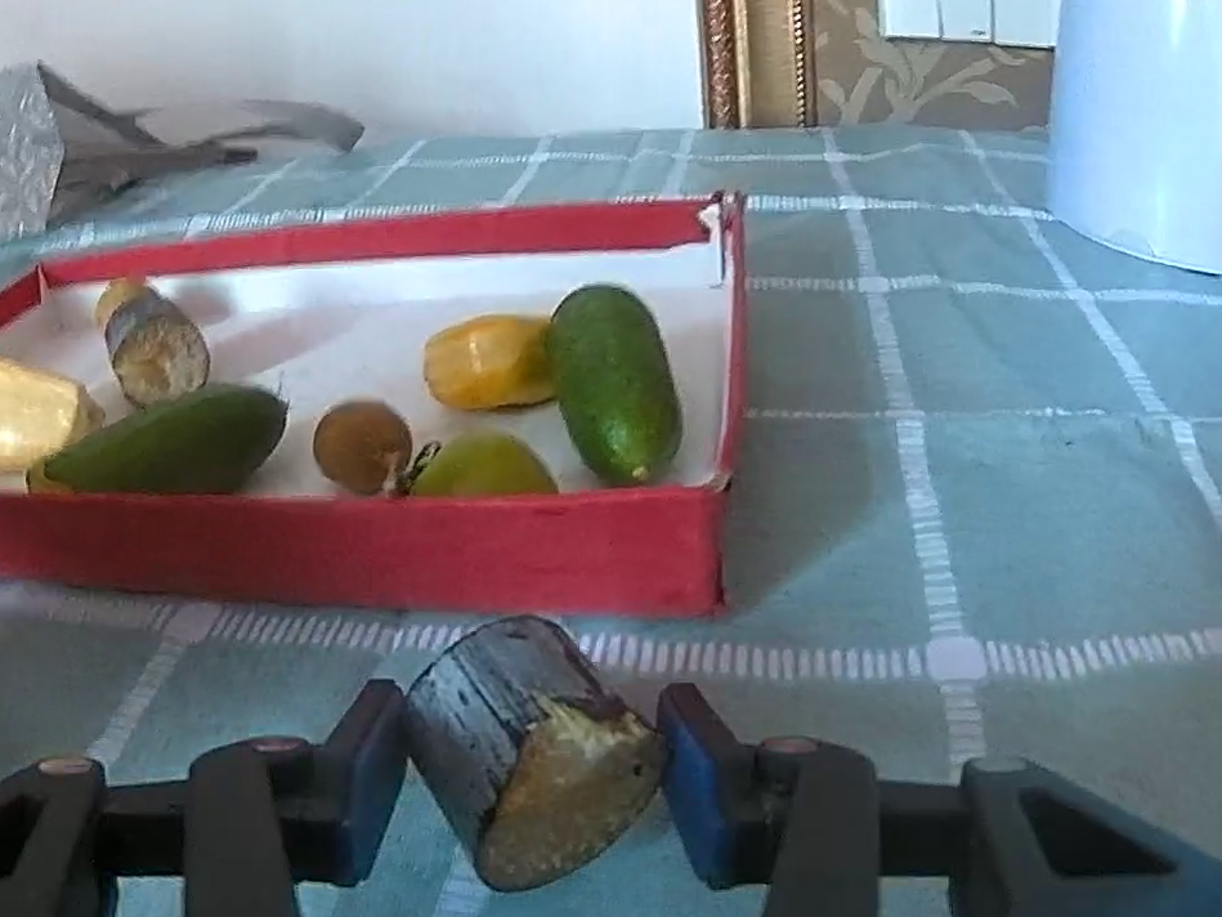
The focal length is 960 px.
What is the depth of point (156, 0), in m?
0.780
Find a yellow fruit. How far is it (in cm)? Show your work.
Pixel: (491, 358)
Edge pixels: (482, 315), (491, 409)
Size in pixels = √((491 − 482)² + (409 − 315)²) = 94 px
Physical size ≈ 2.8 cm
Depth = focal length × physical size / size in pixels = 960 × 2.8 / 94 = 28.6 cm
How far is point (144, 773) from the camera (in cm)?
18.6
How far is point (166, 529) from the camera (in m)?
0.217
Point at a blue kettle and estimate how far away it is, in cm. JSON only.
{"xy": [1199, 120], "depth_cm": 33.1}
